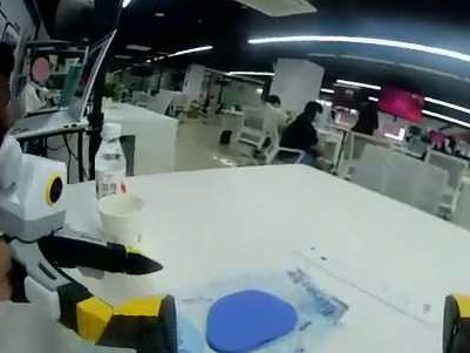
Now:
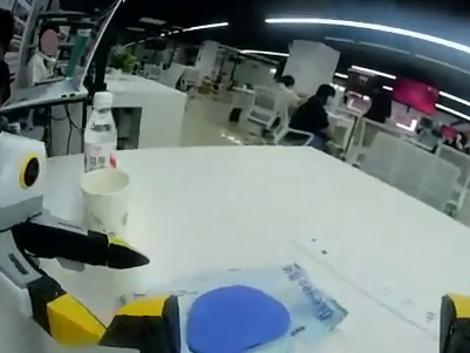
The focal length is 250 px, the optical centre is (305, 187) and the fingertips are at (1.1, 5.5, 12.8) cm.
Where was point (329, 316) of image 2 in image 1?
[332, 311]
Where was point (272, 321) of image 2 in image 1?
[282, 320]
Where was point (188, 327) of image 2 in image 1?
[208, 327]
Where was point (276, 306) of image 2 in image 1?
[284, 307]
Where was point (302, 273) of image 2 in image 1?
[305, 277]
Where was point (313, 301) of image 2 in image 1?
[316, 299]
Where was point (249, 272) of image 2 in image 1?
[257, 278]
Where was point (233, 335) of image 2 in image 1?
[249, 333]
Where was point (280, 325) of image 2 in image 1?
[289, 322]
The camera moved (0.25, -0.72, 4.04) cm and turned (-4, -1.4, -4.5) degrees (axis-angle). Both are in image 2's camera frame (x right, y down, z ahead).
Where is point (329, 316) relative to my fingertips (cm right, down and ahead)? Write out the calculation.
In image 1: (332, 311)
Lens distortion: large, but it mostly cancels out here
With the camera's turn undone = (332, 311) rotated by (4, 1.4, 4.5) degrees = (328, 292)
Shift in y = 292 - 316 = -24 px
Pixels from centre = 292 - 187 = 105 px
Depth = (focal length * move down - pixels from centre * move ahead) / shift = (250 * (-0.72) - 105 * 4.04) / (-24) = (-180 - 424.2) / (-24) = -604.2 / (-24) = 25.2 cm
Right of the camera ~ 2.7 cm
Down from the camera ~ 14.4 cm
From the fingertips = (right, down, depth) - fingertips = (2.7, 14.4, 25.2) - (1.1, 5.5, 12.8) = (1.6, 8.9, 12.4) cm
Would closing now pinch that exact spot? no
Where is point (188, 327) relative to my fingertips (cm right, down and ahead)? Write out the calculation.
In image 1: (208, 327)
Lens distortion: too large to triangulate
Depth by eye ~ 18.1 cm
Right of the camera ~ -10.6 cm
Down from the camera ~ 12.7 cm
From the fingertips = (right, down, depth) - fingertips = (-10.6, 12.7, 18.1) - (1.1, 5.5, 12.8) = (-11.7, 7.2, 5.3) cm
Would closing now pinch that exact spot? no
